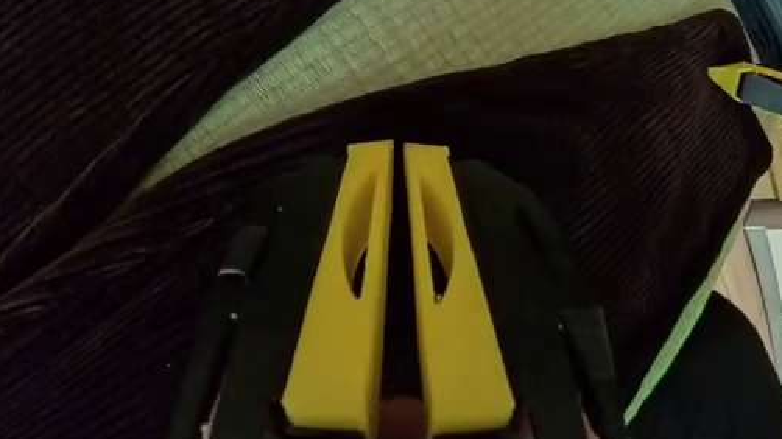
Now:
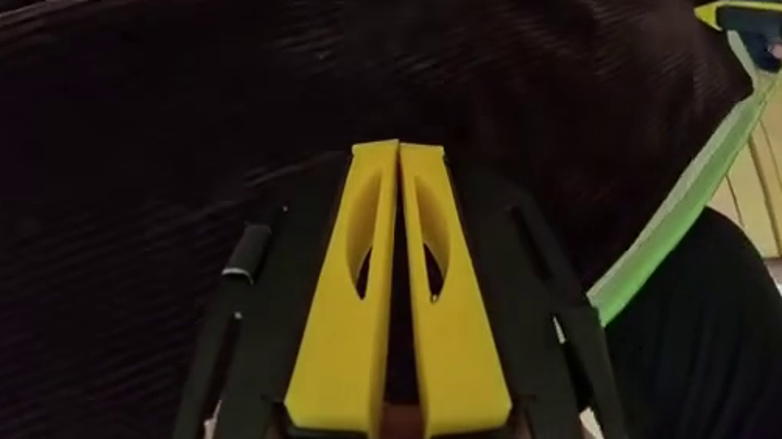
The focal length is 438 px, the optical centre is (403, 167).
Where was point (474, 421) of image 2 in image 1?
on the gripper
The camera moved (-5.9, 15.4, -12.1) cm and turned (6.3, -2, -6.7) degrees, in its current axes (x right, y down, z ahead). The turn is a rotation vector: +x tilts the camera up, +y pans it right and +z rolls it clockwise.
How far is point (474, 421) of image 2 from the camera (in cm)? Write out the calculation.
Match in image 1: it moves with the camera, so can't triangulate
Depth by eye: about 6.2 cm
